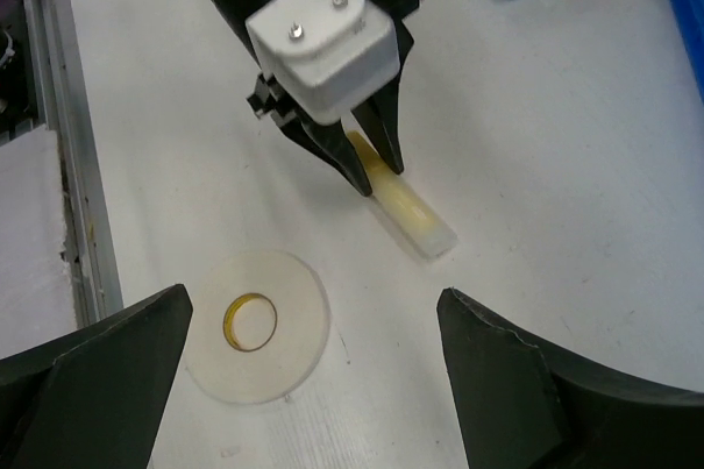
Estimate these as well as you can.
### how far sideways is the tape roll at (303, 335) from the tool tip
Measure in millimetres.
My estimate is 14 mm to the left.

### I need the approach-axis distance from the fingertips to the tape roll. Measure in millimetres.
About 68 mm along the axis.

